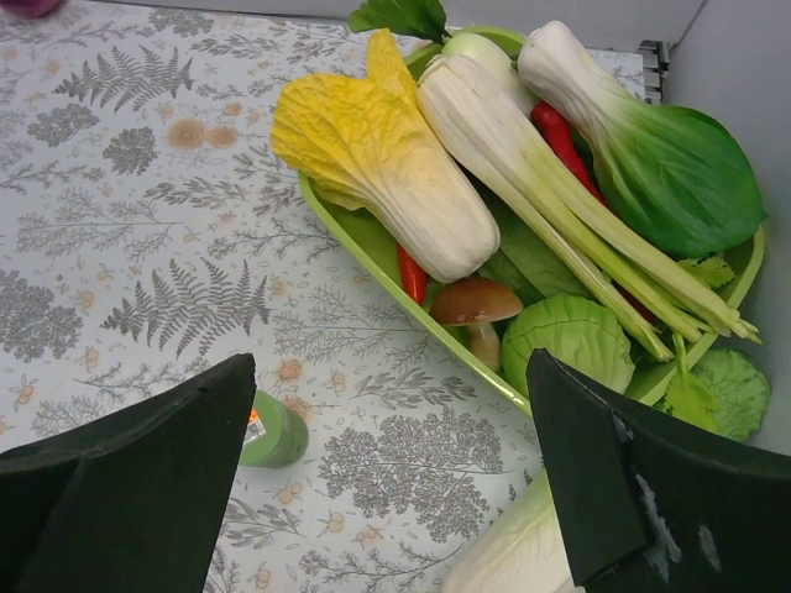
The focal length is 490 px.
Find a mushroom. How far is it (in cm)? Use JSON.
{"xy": [476, 299], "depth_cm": 38.6}
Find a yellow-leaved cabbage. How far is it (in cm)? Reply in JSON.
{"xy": [383, 161], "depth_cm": 36.9}
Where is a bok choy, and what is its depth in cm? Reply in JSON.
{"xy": [655, 161], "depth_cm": 37.5}
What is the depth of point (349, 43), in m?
0.569
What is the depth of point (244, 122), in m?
0.529
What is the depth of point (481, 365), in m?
0.356
